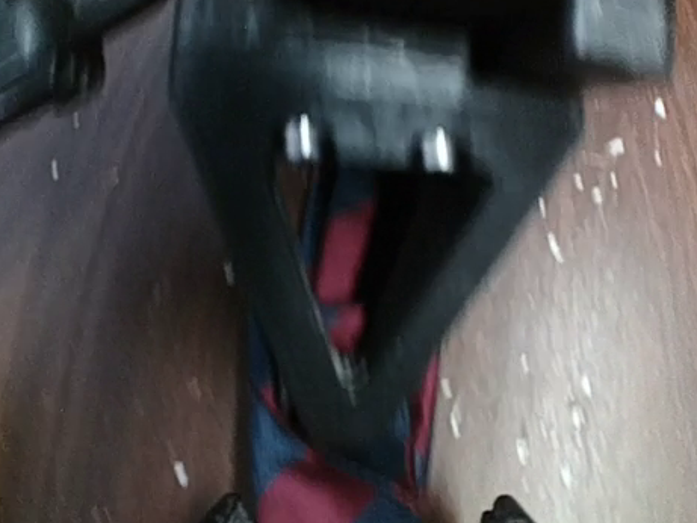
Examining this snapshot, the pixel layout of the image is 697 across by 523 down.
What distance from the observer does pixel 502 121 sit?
74 mm

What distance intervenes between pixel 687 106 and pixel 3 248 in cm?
24.9

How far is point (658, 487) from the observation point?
10.7 centimetres

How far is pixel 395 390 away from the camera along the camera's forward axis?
9.7 cm

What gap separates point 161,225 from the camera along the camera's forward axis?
0.465 ft

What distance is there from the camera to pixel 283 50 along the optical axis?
0.066 m

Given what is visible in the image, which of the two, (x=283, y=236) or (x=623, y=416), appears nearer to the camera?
(x=283, y=236)

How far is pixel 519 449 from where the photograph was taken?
115 millimetres

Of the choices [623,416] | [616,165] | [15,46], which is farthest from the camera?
[616,165]

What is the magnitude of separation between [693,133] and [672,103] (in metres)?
0.015

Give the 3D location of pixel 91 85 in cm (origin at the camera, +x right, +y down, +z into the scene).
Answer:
(-5.2, -3.5, 9.0)

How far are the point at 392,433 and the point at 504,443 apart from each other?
0.106ft

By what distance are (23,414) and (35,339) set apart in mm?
22

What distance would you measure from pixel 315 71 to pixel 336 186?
0.065 metres

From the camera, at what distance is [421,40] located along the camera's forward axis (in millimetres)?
68

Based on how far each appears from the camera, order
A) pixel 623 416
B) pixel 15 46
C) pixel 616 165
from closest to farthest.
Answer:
pixel 15 46 < pixel 623 416 < pixel 616 165

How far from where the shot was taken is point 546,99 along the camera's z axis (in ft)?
0.237

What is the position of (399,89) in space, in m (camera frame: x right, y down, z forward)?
(0.007, -0.024, 0.070)

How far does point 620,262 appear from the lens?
5.27 inches

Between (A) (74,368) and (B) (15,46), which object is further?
(A) (74,368)

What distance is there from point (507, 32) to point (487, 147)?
18mm

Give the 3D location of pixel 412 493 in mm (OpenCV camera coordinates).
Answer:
(13, 50, 101)

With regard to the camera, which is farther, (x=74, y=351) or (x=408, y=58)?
(x=74, y=351)
